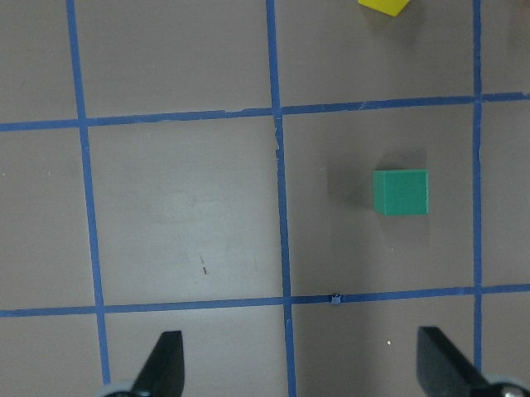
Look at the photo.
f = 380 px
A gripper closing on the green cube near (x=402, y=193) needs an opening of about 6.1cm.
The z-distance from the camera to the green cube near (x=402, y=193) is 42.4cm.
